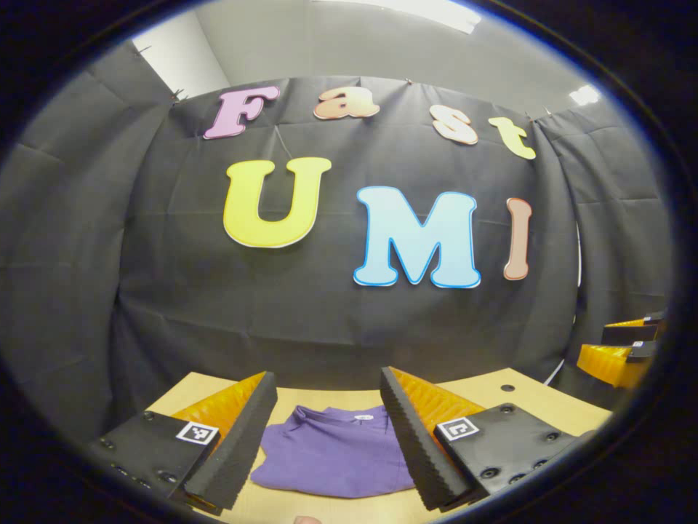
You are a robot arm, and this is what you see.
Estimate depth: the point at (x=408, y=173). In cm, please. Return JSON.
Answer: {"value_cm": 68.7}
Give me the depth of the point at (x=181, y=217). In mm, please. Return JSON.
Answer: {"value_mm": 641}
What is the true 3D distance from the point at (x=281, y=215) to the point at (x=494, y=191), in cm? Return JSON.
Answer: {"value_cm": 75.7}
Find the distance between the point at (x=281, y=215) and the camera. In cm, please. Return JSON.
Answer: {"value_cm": 68.9}
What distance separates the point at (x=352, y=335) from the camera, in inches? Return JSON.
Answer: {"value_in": 24.8}
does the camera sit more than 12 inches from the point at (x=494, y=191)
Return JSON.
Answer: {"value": true}
